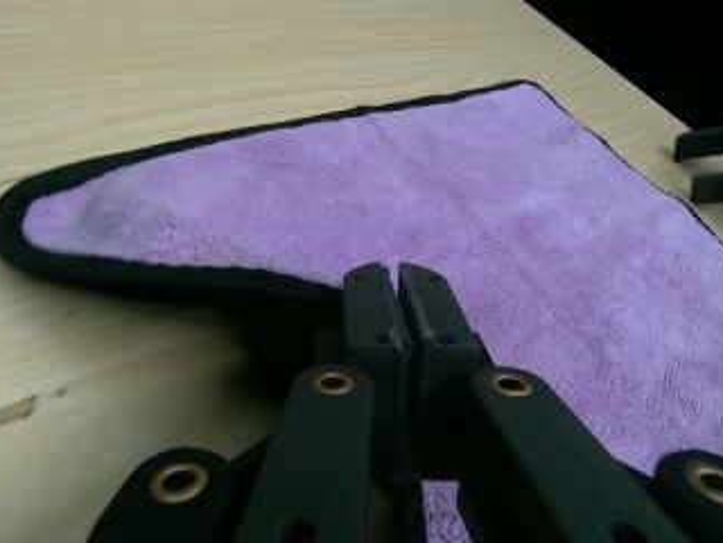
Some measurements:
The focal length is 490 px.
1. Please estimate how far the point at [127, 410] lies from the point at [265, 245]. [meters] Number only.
0.077
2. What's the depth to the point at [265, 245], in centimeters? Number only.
18.8
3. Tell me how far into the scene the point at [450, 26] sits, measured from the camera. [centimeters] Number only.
43.0
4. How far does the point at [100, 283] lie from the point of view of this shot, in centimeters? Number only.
14.6
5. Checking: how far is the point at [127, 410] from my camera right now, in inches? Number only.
5.4
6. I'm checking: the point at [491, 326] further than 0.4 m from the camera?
no
